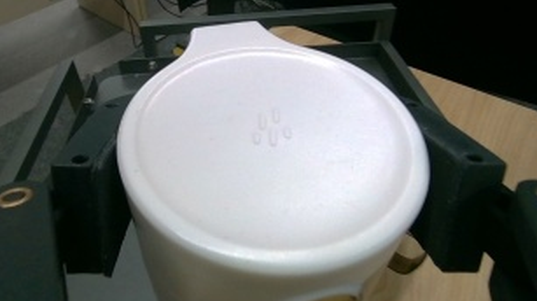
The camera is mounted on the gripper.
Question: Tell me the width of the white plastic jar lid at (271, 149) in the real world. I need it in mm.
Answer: 58 mm

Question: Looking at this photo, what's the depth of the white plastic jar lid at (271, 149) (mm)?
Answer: 72 mm

